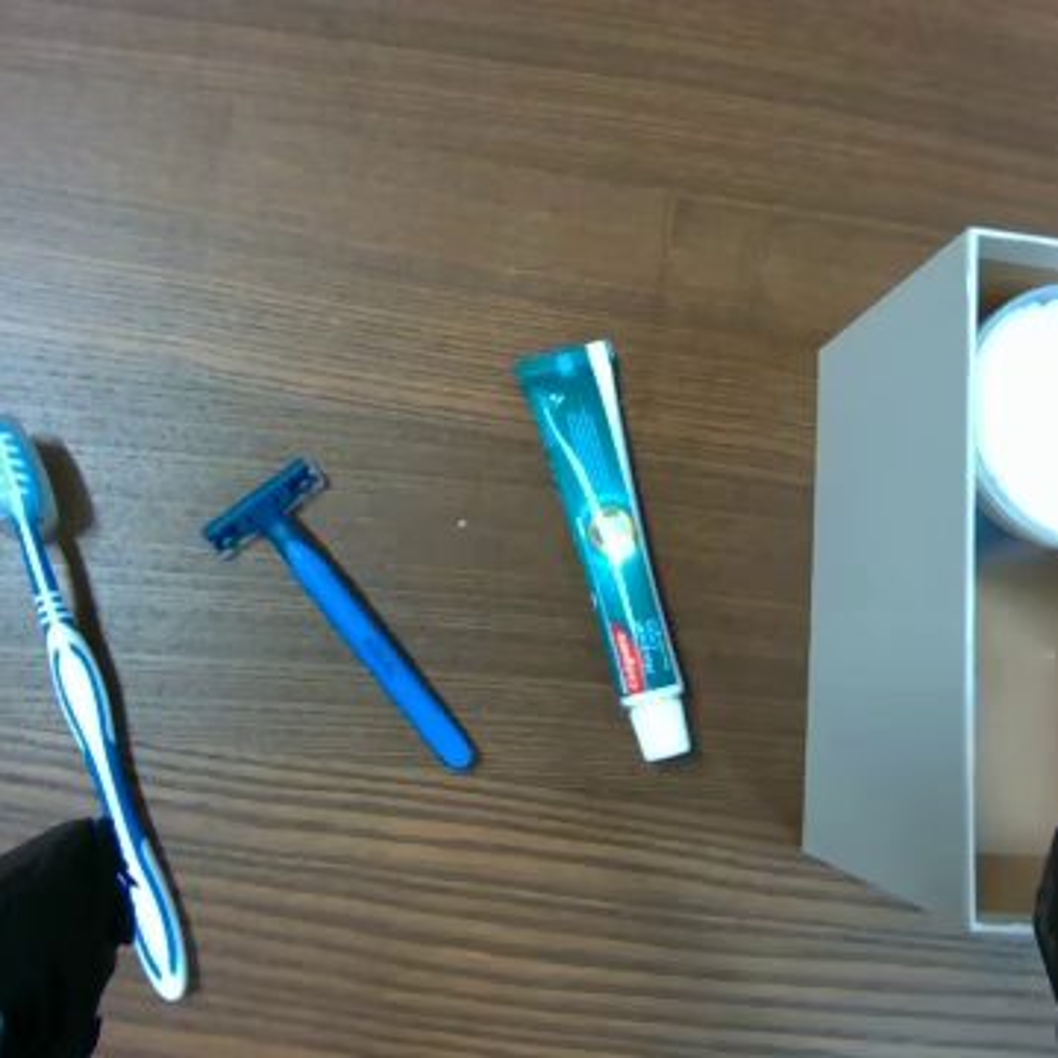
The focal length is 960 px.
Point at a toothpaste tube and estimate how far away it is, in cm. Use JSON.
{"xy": [568, 380], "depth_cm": 33.2}
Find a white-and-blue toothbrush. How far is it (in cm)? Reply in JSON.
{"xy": [7, 468], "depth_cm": 28.5}
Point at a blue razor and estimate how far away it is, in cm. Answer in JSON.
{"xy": [263, 512], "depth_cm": 30.6}
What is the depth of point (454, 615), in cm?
32.4
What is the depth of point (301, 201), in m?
0.34
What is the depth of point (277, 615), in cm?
31.5
